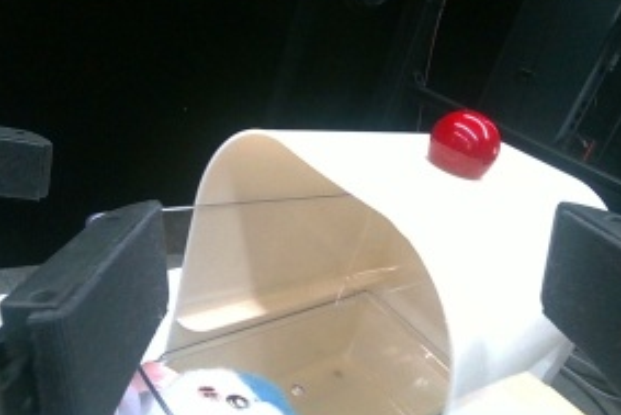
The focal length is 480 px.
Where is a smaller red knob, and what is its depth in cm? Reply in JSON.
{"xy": [466, 135], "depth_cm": 17.2}
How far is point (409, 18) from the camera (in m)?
1.343
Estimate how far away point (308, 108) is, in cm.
136.8
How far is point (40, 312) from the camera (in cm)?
6.0
